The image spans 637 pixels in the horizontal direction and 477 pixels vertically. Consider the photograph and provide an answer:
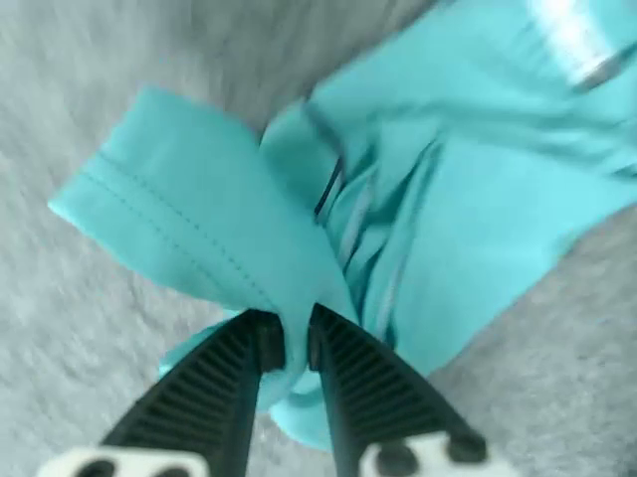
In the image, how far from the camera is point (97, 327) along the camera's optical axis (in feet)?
0.785

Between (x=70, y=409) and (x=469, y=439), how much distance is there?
0.256m

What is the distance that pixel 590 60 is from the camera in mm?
165

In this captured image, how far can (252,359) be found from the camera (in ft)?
0.358

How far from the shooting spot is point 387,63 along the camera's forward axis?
0.504ft

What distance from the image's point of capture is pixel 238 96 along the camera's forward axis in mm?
191

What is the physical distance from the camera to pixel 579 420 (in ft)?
0.820

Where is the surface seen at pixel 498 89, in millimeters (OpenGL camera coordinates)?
(64, 50, -156)

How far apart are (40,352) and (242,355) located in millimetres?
197

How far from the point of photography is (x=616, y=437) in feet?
0.835

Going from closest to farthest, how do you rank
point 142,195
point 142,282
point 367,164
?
1. point 142,195
2. point 367,164
3. point 142,282

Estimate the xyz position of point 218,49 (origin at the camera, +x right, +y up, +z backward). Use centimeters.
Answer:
(-3.7, 7.5, -18.3)

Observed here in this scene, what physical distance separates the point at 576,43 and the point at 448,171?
65mm

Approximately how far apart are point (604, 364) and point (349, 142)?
18.2 centimetres

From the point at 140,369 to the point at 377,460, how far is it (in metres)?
0.205

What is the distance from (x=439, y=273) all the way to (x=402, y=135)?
57 millimetres

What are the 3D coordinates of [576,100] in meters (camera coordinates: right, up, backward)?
(0.096, 0.048, -0.163)

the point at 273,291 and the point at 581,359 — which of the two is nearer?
the point at 273,291

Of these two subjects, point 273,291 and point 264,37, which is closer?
point 273,291

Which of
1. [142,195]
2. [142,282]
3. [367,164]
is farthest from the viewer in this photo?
[142,282]

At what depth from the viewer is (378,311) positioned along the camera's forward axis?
0.603ft

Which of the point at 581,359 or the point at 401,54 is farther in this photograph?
the point at 581,359

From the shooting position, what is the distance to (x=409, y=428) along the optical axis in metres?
0.085
